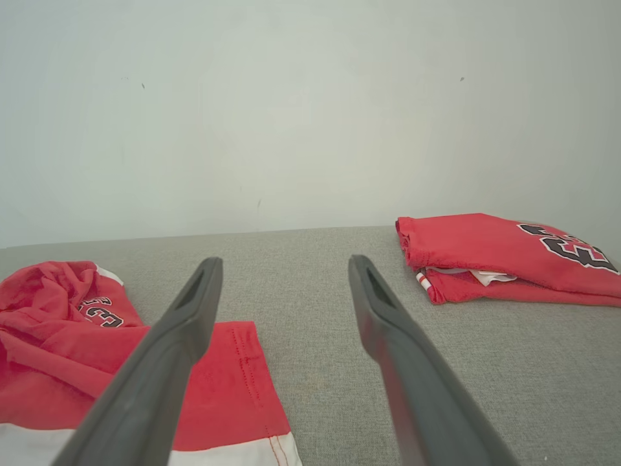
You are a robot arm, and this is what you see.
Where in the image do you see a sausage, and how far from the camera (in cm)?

Not in view

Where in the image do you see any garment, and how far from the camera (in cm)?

column 44, row 343, 21.7 centimeters

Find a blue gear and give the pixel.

Not in this picture

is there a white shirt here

No

